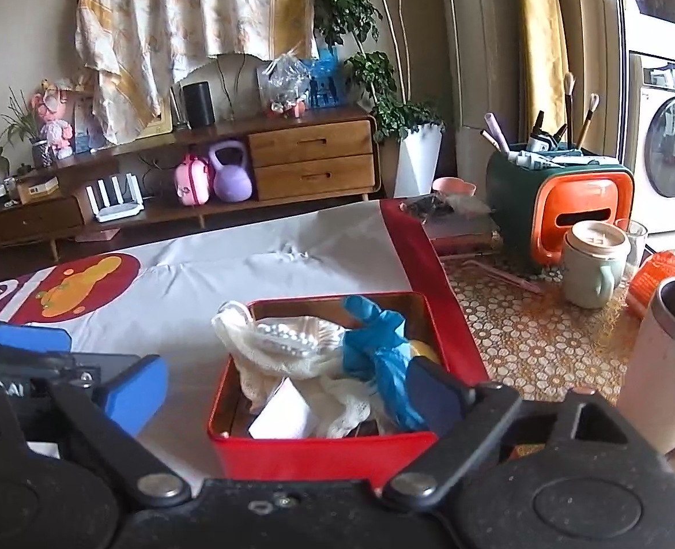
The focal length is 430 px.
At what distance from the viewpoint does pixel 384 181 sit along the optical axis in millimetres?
1806

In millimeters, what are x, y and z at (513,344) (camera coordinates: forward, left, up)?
(420, -185, -73)

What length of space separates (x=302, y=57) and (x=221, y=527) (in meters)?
1.809

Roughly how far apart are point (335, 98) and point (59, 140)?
1.358 metres

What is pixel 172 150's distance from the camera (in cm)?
190.0

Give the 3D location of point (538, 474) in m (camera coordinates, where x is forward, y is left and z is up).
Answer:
(0.063, -0.035, -0.034)

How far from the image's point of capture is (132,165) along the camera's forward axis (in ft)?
5.968

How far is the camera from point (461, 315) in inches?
17.52

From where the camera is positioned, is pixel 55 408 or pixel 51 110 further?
pixel 51 110

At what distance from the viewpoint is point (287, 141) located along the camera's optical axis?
1.629 metres

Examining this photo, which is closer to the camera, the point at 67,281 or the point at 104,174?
the point at 67,281

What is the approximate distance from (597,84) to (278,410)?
162.6 centimetres

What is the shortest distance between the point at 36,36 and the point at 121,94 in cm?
63.6

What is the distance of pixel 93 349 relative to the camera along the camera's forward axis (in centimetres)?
45.9

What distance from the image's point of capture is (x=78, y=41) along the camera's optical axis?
1.431 m

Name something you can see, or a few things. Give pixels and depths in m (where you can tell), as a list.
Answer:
- crumpled blue rubber glove (375, 358)
- worktop (239, 265): 0.608 m
- open red metal tin (327, 451): 0.265 m

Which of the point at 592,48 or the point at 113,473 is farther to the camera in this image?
the point at 592,48

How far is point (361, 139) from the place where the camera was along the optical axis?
5.423 ft
